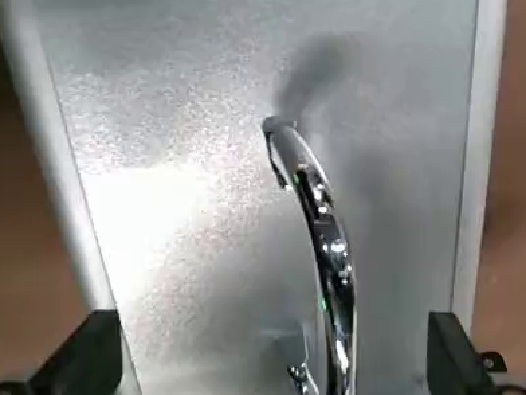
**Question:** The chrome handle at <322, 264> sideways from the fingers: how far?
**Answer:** Right by 0.5 in

